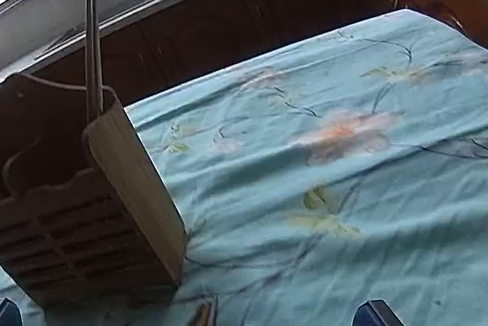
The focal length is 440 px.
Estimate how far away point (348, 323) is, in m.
0.229
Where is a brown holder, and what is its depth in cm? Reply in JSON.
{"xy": [86, 219], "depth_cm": 29.2}
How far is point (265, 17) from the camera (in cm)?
132.2
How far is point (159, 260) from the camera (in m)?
0.309
